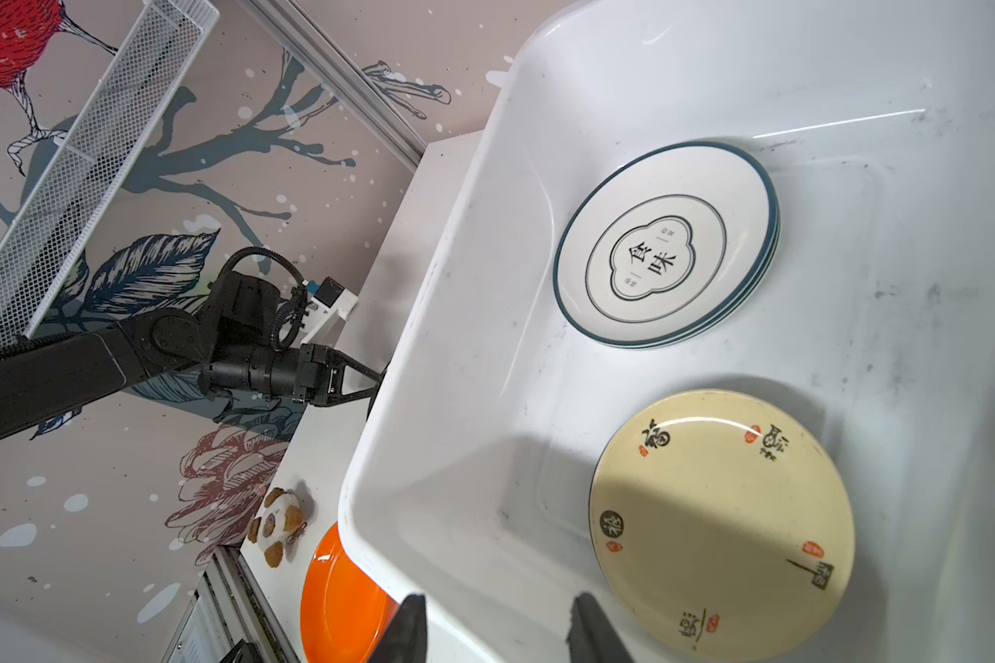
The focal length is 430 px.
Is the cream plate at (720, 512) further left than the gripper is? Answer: no
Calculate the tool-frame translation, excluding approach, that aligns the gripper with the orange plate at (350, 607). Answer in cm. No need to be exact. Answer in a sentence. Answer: The sideways and vertical offset from the gripper's axis to the orange plate at (350, 607) is 16 centimetres to the left and 34 centimetres down.
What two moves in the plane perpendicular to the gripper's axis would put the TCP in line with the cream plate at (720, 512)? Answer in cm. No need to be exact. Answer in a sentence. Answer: Aligning the claw with the cream plate at (720, 512) in the tool frame takes 14 centimetres to the right and 11 centimetres down.
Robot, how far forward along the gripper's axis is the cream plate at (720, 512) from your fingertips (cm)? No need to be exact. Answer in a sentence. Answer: The approach depth from the fingertips to the cream plate at (720, 512) is about 14 centimetres.
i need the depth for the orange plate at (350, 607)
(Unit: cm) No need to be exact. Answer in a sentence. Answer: The distance from the camera to the orange plate at (350, 607) comes out to 46 centimetres.
